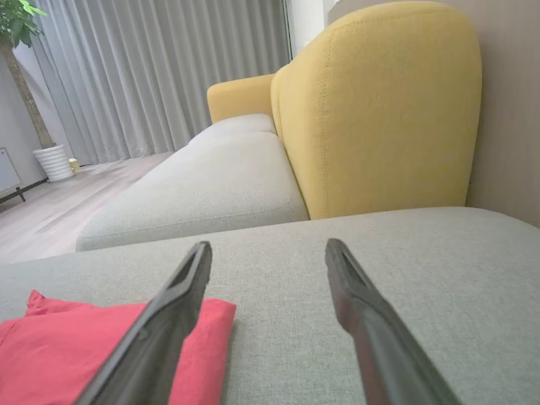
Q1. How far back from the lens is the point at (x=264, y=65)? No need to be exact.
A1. 3.54 metres

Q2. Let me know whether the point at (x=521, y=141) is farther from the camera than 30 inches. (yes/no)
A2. no

